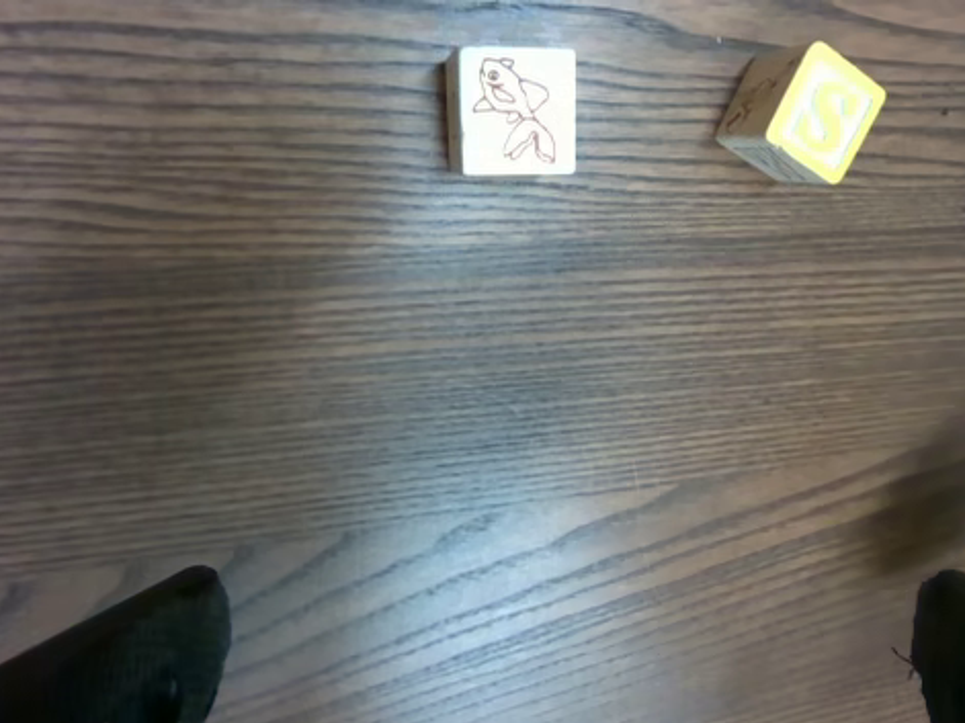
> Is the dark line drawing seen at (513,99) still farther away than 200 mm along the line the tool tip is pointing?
no
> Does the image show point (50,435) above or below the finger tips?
above
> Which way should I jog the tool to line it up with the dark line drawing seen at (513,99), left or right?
left
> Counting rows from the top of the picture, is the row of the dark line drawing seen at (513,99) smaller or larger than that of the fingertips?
smaller
